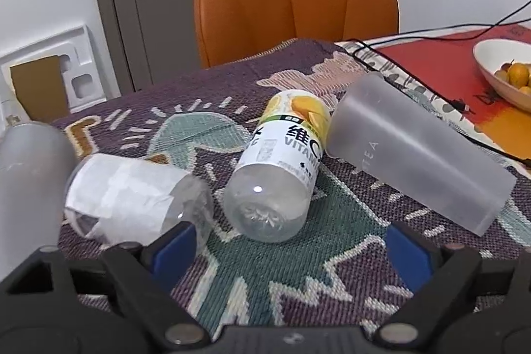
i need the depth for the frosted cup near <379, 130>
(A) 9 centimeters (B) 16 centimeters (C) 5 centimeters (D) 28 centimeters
D
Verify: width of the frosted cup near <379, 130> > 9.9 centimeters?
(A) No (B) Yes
A
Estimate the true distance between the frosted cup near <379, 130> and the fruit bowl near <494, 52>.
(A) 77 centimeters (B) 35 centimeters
B
